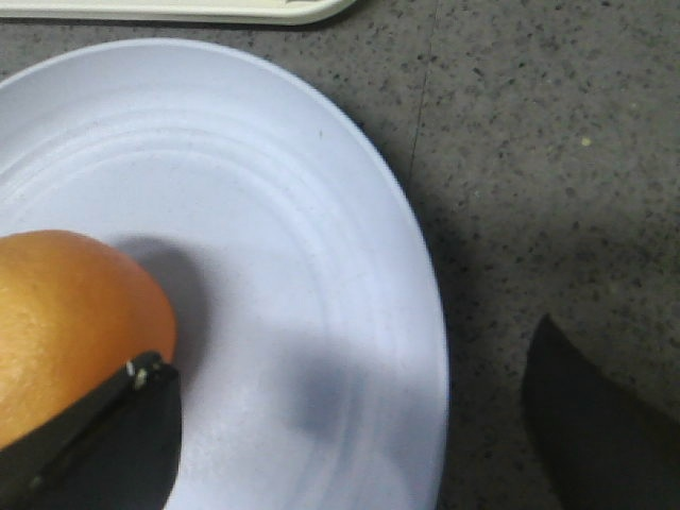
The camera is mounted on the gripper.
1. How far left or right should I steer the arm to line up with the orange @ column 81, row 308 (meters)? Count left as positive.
0.071
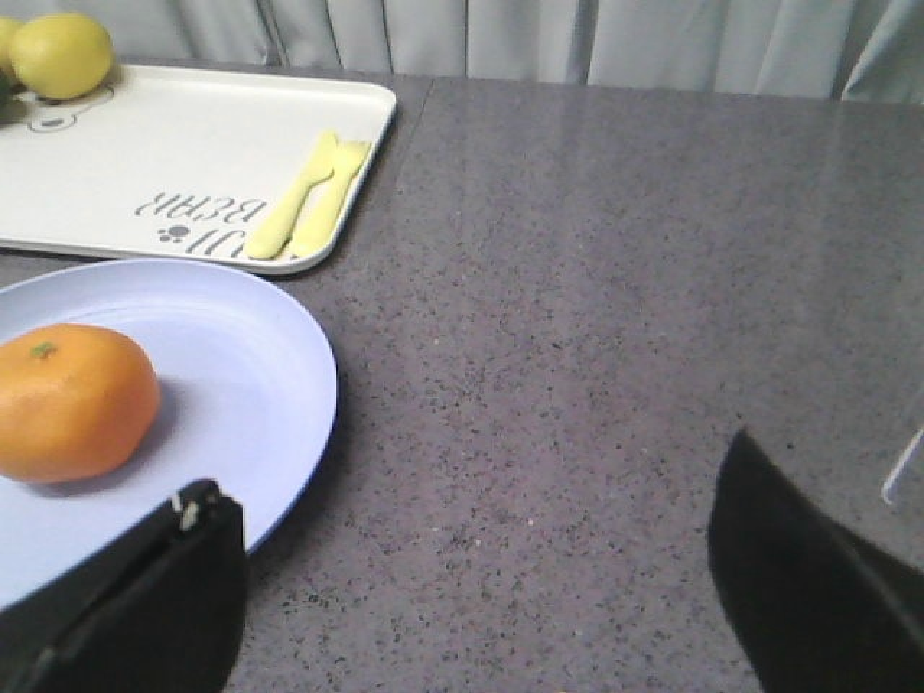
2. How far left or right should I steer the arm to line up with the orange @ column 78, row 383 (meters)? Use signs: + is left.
0.164
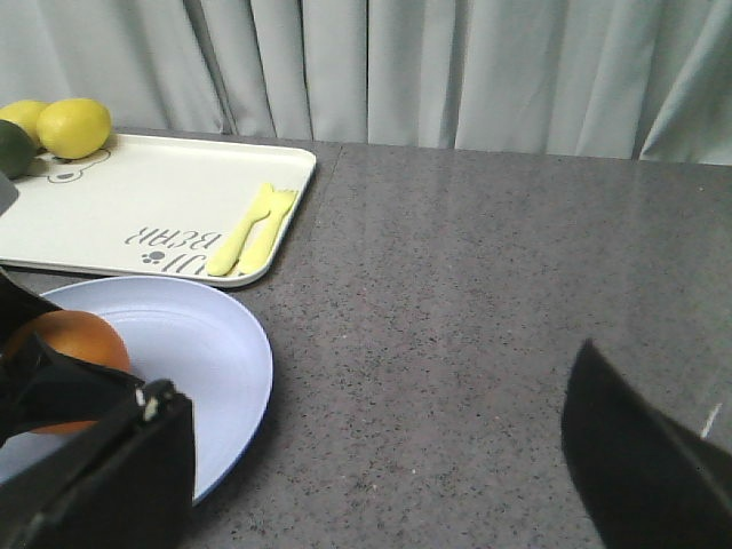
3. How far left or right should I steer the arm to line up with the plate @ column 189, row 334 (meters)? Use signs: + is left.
0.135
